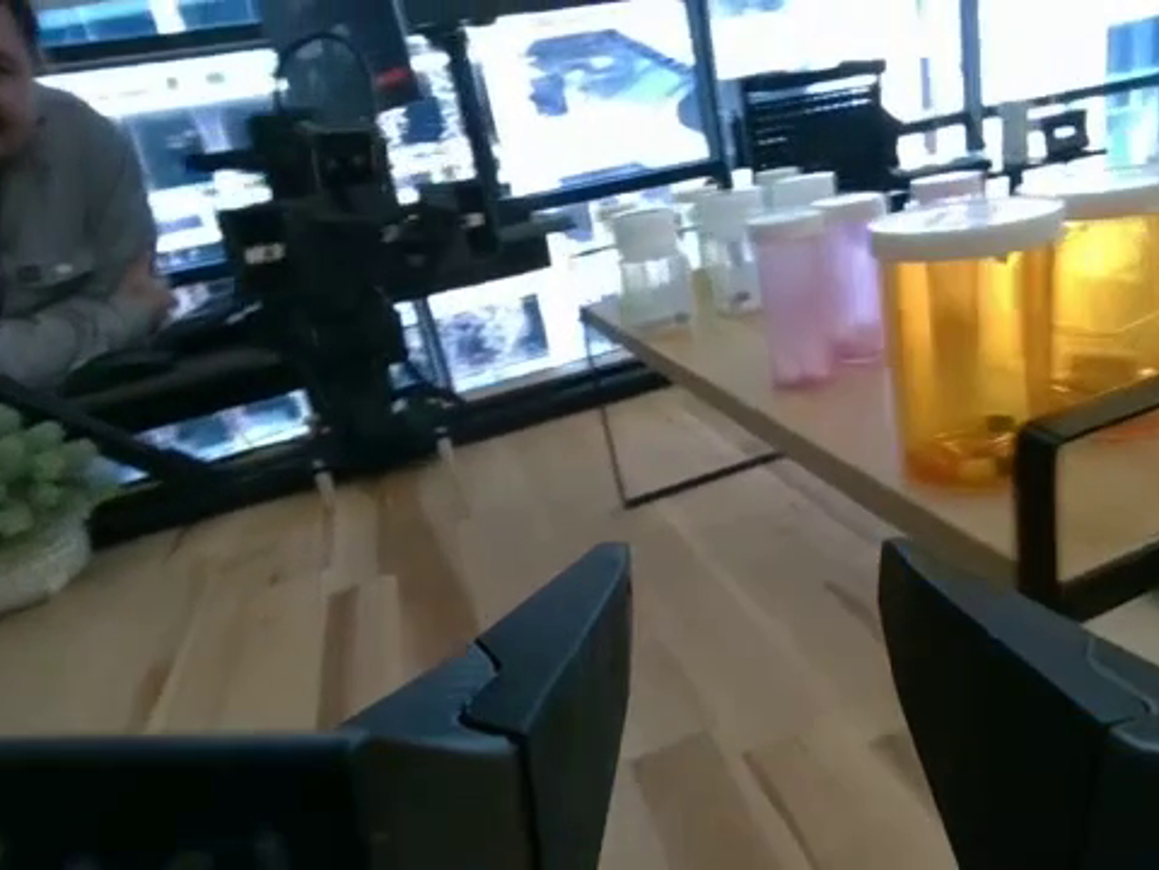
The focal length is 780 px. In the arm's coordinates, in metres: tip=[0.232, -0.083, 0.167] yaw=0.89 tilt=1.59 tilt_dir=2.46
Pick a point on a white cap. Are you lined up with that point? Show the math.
White cap: pixel (964, 228)
Going straight down, the gripper lands: below the picture
Gap right in the picture ~ 0.055 m
Gap up in the picture ~ 0.086 m
Picture right, in the arm's axes = (cos(yaw), sin(yaw)) = (cos(0.89), sin(0.89)) = (0.629, 0.777)
Picture up, in the arm's axes = (-sin(yaw), cos(yaw)) = (-0.777, 0.629)
Move = gap right * picture right + gap up * picture up = 0.055 * (0.629, 0.777) + 0.086 * (-0.777, 0.629) = (-0.032, 0.097) m
Target = tip + move = (0.232, -0.083) + (-0.032, 0.097) = (0.200, 0.014) m
Length of the move = sqrt((-0.032)**2 + 0.097**2) = 0.102 m
Lined up (within 0.02 m)? 0.102 >= 0.02, so no
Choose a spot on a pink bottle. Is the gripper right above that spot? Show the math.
Pink bottle: pixel (783, 230)
Going straight down, the gripper lands: below the picture
Gap right in the picture ~ 0.022 m
Gap up in the picture ~ 0.180 m
Picture right, in the arm's axes = (cos(yaw), sin(yaw)) = (cos(0.89), sin(0.89)) = (0.629, 0.777)
Picture up, in the arm's axes = (-sin(yaw), cos(yaw)) = (-0.777, 0.629)
Move = gap right * picture right + gap up * picture up = 0.022 * (0.629, 0.777) + 0.180 * (-0.777, 0.629) = (-0.126, 0.130) m
Target = tip + move = (0.232, -0.083) + (-0.126, 0.130) = (0.106, 0.047) m
Length of the move = sqrt((-0.126)**2 + 0.130**2) = 0.181 m
Lined up (within 0.02 m)? 0.181 >= 0.02, so no
